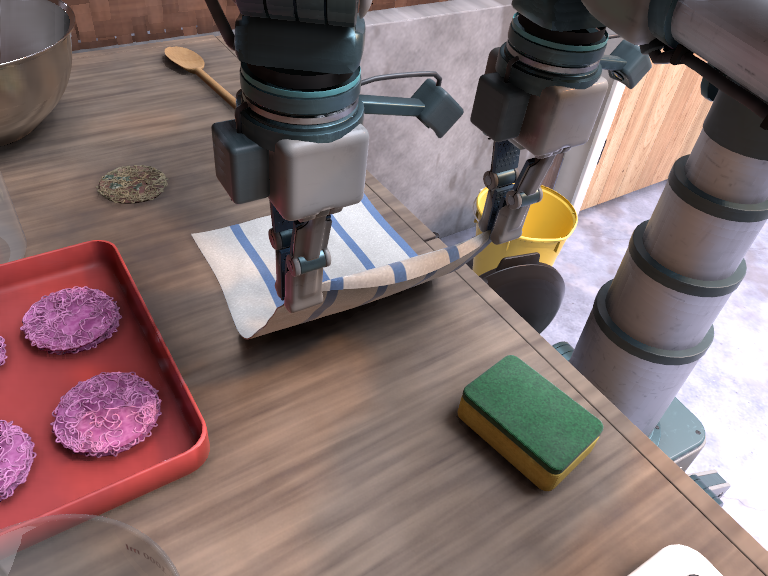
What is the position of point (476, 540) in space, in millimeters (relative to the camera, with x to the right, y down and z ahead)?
(64, 175, 434)

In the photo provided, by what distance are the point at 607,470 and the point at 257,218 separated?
422mm

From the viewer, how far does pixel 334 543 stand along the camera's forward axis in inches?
16.66

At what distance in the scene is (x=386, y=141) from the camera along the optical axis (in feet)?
5.36

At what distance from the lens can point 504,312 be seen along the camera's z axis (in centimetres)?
60.7

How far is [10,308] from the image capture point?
54.8 cm

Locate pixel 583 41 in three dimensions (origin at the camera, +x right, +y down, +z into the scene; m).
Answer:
(0.123, -0.152, 0.388)

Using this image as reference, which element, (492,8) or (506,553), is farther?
(492,8)

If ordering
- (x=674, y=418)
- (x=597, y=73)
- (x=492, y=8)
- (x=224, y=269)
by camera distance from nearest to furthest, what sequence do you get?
1. (x=597, y=73)
2. (x=224, y=269)
3. (x=674, y=418)
4. (x=492, y=8)

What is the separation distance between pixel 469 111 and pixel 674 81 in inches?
30.42

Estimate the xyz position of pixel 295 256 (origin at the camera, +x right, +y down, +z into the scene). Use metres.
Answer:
(-0.056, -0.020, 0.394)

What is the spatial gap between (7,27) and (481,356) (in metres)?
0.72

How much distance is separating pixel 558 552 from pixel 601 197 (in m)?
1.97

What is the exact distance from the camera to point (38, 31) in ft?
2.59

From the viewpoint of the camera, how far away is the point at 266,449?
18.55 inches

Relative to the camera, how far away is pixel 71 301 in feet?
1.78

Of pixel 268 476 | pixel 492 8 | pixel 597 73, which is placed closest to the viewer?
pixel 597 73

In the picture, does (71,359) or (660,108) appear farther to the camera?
(660,108)

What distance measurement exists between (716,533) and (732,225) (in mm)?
387

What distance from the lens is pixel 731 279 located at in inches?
30.33

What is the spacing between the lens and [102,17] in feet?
3.80

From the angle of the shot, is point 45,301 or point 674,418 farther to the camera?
point 674,418

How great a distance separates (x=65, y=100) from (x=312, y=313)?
1.833ft
